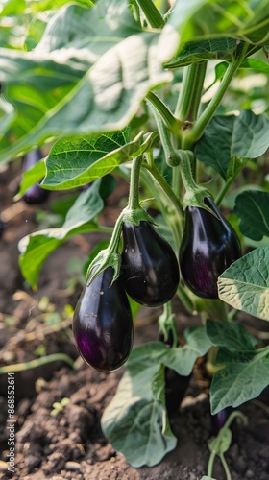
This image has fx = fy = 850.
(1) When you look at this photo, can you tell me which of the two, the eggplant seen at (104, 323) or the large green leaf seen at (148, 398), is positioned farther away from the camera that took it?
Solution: the large green leaf
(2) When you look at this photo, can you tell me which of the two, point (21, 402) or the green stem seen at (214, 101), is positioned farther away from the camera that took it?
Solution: point (21, 402)
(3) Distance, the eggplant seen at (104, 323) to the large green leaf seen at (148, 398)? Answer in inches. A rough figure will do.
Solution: approx. 11 inches
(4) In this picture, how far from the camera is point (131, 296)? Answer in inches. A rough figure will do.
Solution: approx. 37 inches
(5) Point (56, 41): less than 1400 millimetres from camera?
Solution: yes
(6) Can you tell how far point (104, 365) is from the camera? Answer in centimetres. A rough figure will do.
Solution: approx. 93 centimetres
